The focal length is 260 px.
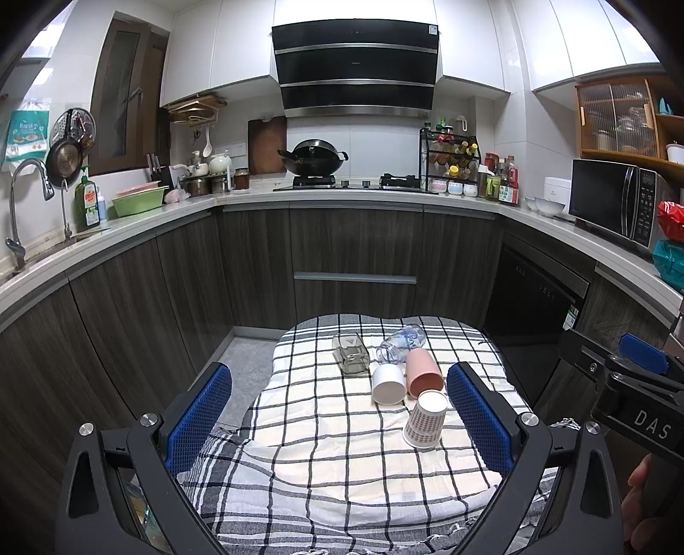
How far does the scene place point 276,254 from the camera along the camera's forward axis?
122.5 centimetres

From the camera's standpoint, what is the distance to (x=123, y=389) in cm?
57.3

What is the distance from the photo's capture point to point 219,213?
1.153m

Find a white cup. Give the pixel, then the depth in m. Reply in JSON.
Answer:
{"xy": [388, 384], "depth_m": 0.465}

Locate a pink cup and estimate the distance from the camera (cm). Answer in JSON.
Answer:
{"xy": [423, 372], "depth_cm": 47.6}

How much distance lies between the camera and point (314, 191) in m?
1.067

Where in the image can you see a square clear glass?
(351, 353)

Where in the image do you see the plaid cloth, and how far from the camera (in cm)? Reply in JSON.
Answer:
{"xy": [321, 448], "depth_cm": 38.9}

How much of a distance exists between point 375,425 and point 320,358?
0.231 metres

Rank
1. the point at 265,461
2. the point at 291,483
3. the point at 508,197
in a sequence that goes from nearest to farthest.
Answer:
1. the point at 291,483
2. the point at 265,461
3. the point at 508,197

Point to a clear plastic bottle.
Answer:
(401, 342)

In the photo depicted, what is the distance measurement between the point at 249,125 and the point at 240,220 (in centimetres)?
81.3

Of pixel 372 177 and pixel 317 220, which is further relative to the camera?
pixel 372 177

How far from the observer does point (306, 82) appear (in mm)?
1131

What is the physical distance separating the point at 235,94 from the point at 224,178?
57.0 centimetres

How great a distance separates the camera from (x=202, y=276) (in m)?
1.087

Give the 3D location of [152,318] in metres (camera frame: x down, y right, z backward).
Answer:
(0.103, -0.657, -0.754)

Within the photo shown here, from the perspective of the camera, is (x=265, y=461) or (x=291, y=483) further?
(x=265, y=461)

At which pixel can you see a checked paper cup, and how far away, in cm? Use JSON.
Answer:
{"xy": [426, 421], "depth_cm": 36.4}

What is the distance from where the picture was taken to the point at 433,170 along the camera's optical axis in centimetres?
144.5

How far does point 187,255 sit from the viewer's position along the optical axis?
3.141 feet

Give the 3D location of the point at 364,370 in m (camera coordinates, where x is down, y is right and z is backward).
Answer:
(0.186, 0.059, -0.578)

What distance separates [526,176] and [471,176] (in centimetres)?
37.2
